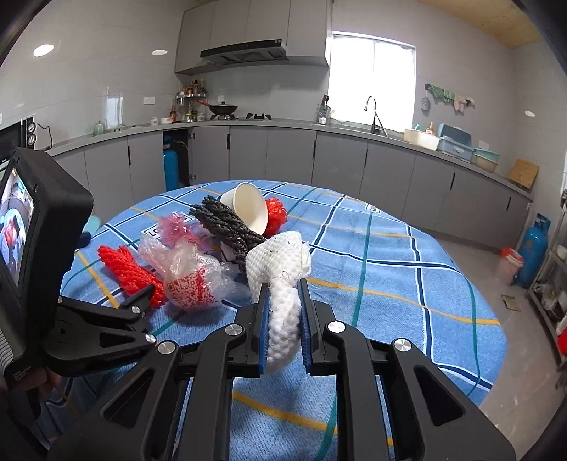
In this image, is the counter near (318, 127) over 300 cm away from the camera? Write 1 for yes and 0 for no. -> 0
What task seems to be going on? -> A gripper seems to be picking up or moving a white knotted rope at a cluttered table.
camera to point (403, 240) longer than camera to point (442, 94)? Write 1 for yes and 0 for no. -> 0
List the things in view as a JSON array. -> ["table with plaid cloth", "black braided rope", "white knotted rope", "red rope", "clear plastic bag", "white cup", "black gripper", "cabinets", "range hood", "window", "faucet", "wok", "plastic tubs", "blue gas cylinders", "shelf rack"]
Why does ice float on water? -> Ice floats because it is less dense than liquid water.
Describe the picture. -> A black gripper is at a white knotted rope by a table with a blue plaid cloth, holding other ropes, a plastic bag and a cup, in a kitchen with grey cabinets.
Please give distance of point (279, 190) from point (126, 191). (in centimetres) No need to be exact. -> Around 149 cm
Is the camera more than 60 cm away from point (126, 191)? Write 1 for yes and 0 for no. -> 1
